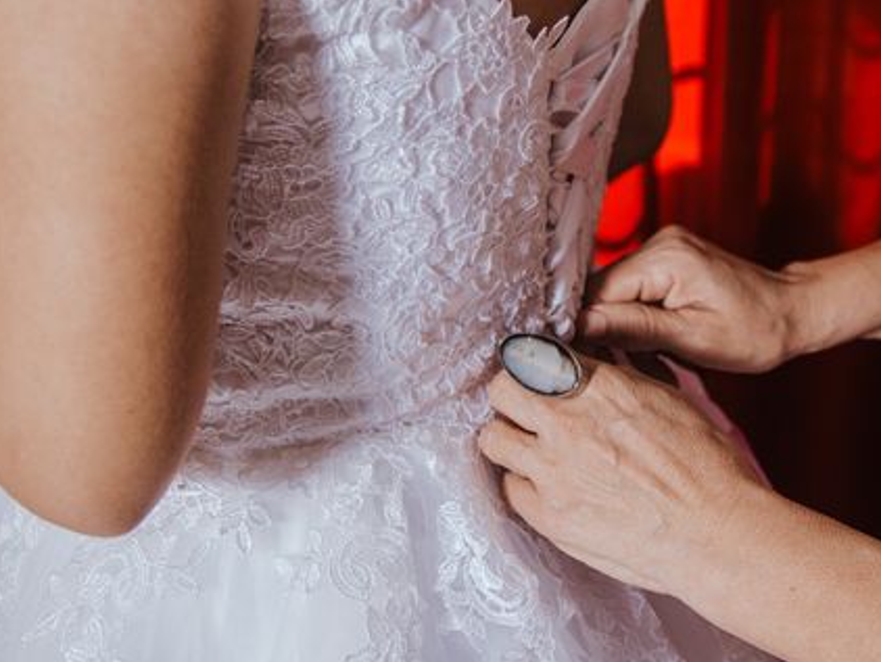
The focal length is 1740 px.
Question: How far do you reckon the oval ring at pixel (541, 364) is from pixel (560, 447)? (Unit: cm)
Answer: around 3.3 centimeters

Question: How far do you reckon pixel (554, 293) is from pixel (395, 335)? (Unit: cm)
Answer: around 9.1 centimeters

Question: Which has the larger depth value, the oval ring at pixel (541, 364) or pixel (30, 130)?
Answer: the oval ring at pixel (541, 364)

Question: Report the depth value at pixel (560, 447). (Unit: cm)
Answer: around 67.3 centimeters

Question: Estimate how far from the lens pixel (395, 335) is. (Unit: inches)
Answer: around 26.3 inches

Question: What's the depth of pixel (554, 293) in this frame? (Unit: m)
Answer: around 0.734 meters

